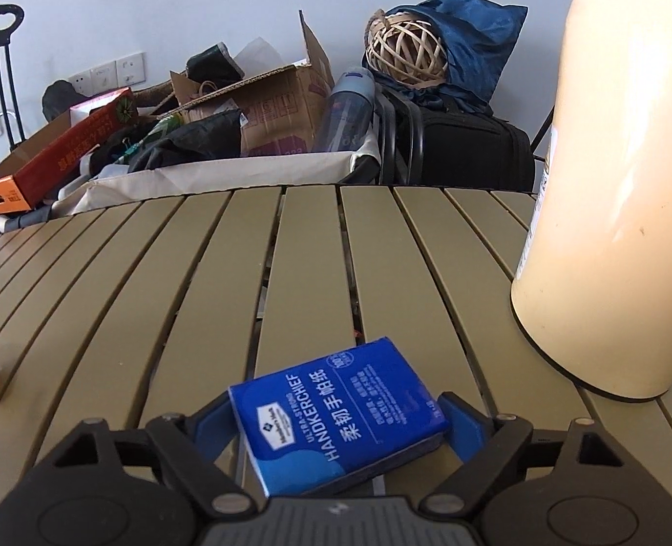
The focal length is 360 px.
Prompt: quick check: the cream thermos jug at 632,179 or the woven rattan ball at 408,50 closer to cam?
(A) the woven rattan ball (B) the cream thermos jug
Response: B

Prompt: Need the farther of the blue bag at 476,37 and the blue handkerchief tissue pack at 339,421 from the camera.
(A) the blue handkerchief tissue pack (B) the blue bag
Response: B

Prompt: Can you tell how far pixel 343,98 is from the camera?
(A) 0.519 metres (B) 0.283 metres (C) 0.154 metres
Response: A

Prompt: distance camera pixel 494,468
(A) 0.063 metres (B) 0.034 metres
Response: A

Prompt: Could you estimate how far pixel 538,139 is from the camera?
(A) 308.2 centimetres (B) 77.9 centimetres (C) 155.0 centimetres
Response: B

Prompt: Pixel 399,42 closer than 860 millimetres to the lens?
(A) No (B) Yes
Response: B

